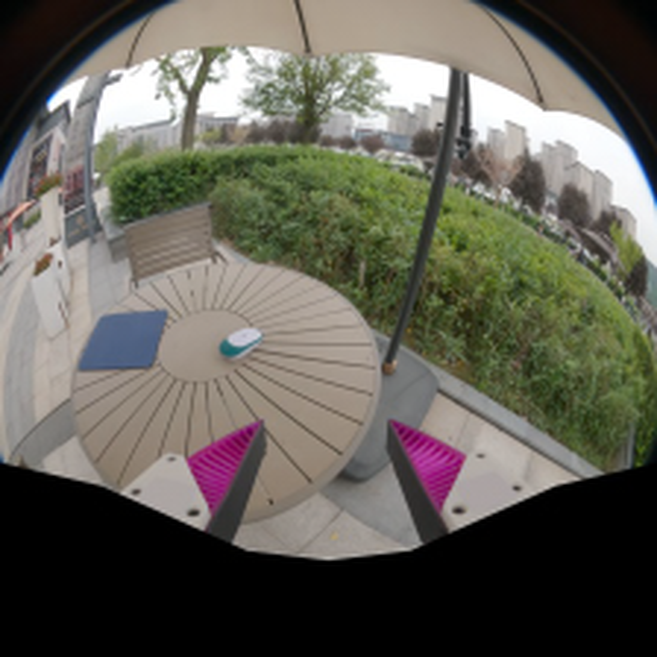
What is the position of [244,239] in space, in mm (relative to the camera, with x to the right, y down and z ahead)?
(-861, -908, 2432)

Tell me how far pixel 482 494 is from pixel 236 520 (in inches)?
3.88

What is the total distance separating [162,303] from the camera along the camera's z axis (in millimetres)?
612

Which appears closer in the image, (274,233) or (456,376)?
(456,376)

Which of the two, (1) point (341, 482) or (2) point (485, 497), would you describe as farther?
(1) point (341, 482)

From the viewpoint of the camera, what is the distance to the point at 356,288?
1.855 m

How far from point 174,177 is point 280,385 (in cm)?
350.7

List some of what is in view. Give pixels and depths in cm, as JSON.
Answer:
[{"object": "round table", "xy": [221, 397], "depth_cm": 43.6}]

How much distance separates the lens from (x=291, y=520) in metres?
0.848

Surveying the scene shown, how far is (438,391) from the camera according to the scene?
57.02 inches

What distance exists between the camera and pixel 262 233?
2.426 meters

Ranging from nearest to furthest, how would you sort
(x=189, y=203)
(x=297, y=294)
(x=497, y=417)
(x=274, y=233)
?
1. (x=297, y=294)
2. (x=497, y=417)
3. (x=274, y=233)
4. (x=189, y=203)

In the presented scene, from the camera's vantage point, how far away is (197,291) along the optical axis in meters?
0.674

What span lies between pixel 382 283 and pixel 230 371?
4.685ft

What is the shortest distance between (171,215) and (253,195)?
1471 mm

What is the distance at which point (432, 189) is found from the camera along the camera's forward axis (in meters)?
0.736

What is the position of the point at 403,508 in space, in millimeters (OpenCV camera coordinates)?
(338, 825, 912)

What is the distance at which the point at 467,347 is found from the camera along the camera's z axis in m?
1.399
